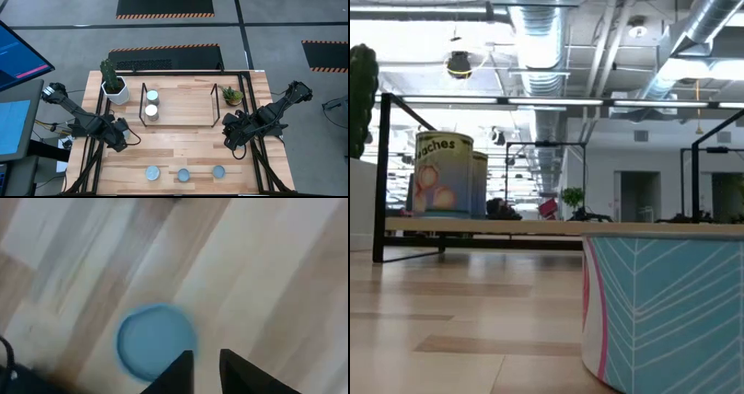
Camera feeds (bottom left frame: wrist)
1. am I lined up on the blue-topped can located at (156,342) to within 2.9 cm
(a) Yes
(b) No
b
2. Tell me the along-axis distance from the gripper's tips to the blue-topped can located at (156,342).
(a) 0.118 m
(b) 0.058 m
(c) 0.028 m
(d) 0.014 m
a
